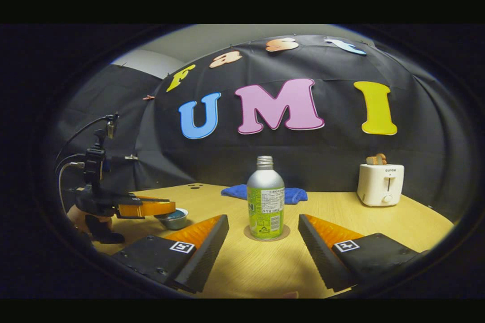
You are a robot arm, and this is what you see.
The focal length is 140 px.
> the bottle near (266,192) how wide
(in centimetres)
Approx. 6.4cm.
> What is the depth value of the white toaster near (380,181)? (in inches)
Approx. 11.8in.
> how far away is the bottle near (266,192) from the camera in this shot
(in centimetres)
Approx. 22.7cm.
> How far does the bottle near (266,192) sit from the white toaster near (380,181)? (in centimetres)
Approx. 33.3cm.
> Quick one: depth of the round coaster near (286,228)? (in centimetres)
Approx. 28.8cm.
